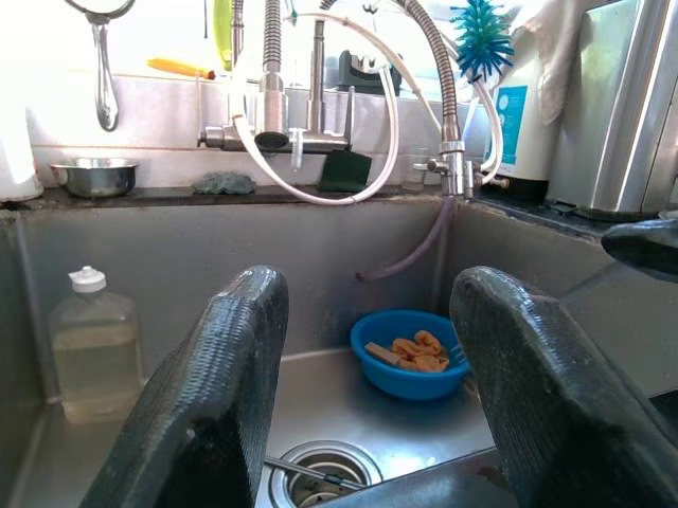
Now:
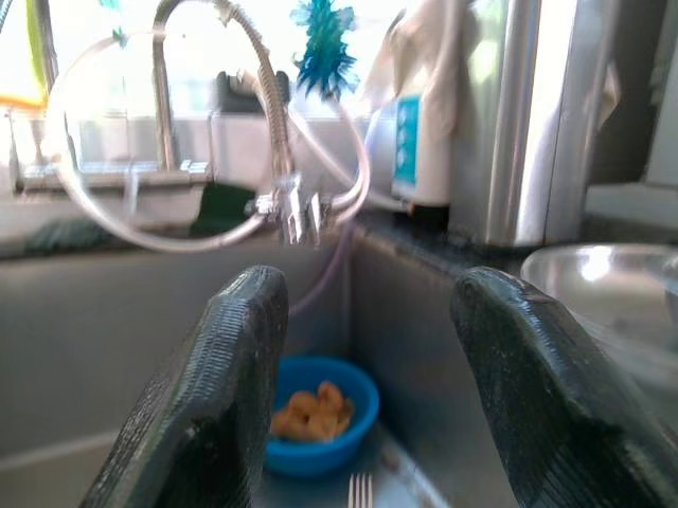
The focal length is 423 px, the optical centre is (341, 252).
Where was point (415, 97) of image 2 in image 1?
[522, 88]
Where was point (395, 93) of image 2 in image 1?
[497, 83]
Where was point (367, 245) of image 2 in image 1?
[471, 210]
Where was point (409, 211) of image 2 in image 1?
[504, 184]
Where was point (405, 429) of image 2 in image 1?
hidden
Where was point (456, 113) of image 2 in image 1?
[563, 103]
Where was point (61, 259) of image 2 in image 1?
[228, 204]
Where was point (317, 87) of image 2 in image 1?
[468, 72]
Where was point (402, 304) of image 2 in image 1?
[512, 259]
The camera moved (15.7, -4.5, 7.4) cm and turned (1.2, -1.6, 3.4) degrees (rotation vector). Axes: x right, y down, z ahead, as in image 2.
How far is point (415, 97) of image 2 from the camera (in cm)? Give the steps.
In image 1: (522, 88)
Lens distortion: small
Without the rotation = (522, 88) rotated by (-1.2, 1.6, -3.4) degrees = (525, 85)
Parallax in x = 525 - 415 = 110 px
Pixels from centre = 525 - 341 = 184 px
Depth = (focal length * move right - pixels from centre * move ahead) / parallax = (423 * 15.7 - 184 * 7.4) / 110 = (6641.1 - 1361.6) / 110 = 5279.5 / 110 = 48.0 cm
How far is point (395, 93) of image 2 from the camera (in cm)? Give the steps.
In image 1: (497, 83)
Lens distortion: small
Without the rotation = (497, 83) rotated by (-1.2, 1.6, -3.4) degrees = (499, 82)
Parallax in x = 499 - 395 = 104 px
Pixels from centre = 499 - 341 = 158 px
Depth = (focal length * move right - pixels from centre * move ahead) / parallax = (423 * 15.7 - 158 * 7.4) / 104 = (6641.1 - 1169.2) / 104 = 5471.9 / 104 = 52.6 cm
